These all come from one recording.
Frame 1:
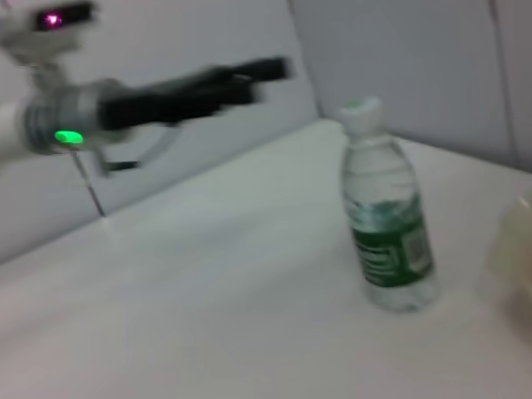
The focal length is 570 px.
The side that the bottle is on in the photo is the right.
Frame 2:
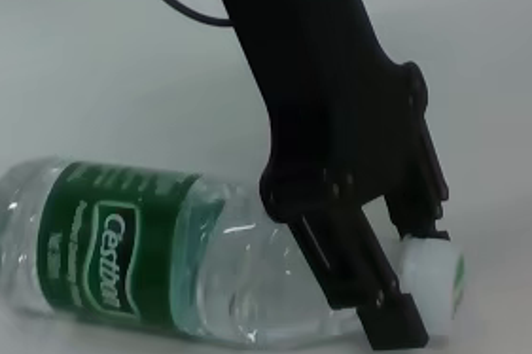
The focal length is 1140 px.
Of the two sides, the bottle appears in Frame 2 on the left.
